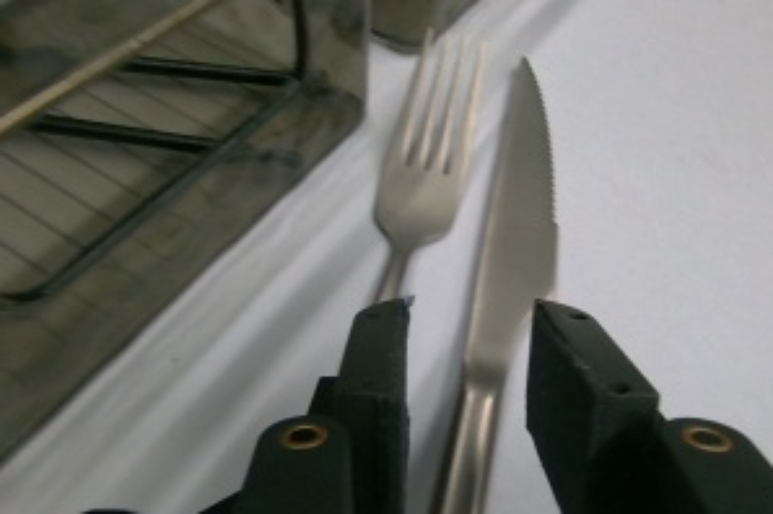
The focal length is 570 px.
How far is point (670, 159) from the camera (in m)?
0.185
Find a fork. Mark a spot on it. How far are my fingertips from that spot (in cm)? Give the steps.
Where the fingertips would meet: at (468, 349), depth ≈ 11.4 cm
Fork: at (426, 167), depth ≈ 17.3 cm
Ahead = object depth - fingertip depth = 17.3 - 11.4 = 5.9 cm
Right of the fingertips ≈ -0.8 cm
Down from the fingertips ≈ -5.2 cm
Straight-line distance = √(ahead² + right² + down²) = √(5.9² + (-0.8)² + (-5.2)²) = 7.9 cm
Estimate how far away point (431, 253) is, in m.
0.157
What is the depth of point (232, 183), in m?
0.136
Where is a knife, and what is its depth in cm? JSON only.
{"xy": [517, 263], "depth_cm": 15.6}
